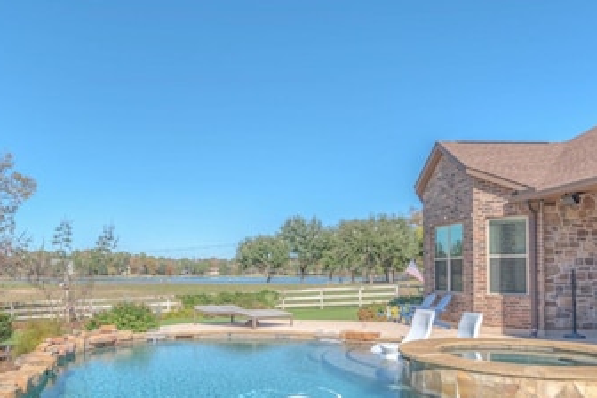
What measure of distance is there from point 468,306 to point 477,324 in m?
3.82

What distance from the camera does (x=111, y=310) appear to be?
14.5 meters

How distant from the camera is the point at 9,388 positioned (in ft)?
22.5

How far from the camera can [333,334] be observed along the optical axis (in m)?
13.3

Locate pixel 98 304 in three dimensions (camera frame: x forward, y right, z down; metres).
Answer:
(15.82, -6.73, 3.56)

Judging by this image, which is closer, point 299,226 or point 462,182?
point 462,182

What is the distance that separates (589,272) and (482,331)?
2703 mm

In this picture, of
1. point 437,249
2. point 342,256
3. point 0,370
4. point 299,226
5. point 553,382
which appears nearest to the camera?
point 553,382

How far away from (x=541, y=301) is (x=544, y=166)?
391 centimetres

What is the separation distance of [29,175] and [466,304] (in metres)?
14.6

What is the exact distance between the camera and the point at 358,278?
143 ft

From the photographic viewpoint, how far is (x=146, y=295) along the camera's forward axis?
1883 cm

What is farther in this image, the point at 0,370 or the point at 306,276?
the point at 306,276

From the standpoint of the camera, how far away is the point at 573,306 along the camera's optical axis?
1213 cm

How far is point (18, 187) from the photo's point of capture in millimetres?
15726

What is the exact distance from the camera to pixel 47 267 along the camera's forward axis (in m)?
14.6

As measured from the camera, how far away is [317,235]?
4993 cm

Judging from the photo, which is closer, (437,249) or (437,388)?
(437,388)

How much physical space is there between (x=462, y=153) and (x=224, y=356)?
8749mm

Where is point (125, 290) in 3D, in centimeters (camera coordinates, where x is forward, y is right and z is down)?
(2208, -806, 427)

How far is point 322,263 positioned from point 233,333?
1365 inches

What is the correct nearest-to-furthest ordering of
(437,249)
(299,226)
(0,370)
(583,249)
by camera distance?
(0,370) → (583,249) → (437,249) → (299,226)

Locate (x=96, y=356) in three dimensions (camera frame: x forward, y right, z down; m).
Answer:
(11.02, -4.79, 3.74)
